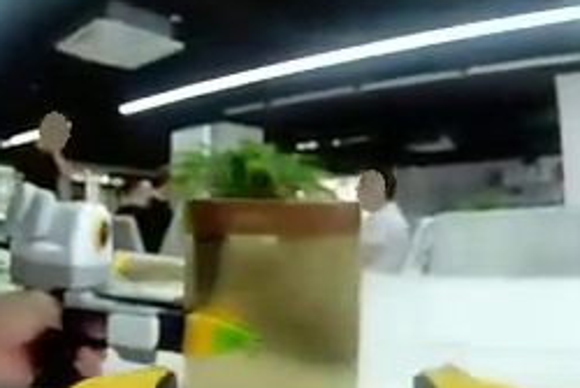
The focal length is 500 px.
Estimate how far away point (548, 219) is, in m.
1.151
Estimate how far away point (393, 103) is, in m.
5.359
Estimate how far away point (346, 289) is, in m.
0.348
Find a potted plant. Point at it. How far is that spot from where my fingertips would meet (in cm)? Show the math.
Where the fingertips would meet: pixel (329, 354), depth ~ 12.8 cm
Potted plant: pixel (272, 240), depth ~ 34.9 cm
Forward = object depth - fingertip depth = 34.9 - 12.8 = 22.1 cm
Right of the fingertips ~ -2.2 cm
Down from the fingertips ~ 0.7 cm
Straight-line distance = sqrt(forward**2 + right**2 + down**2) = sqrt(22.1**2 + (-2.2)**2 + 0.7**2) = 22.2 cm
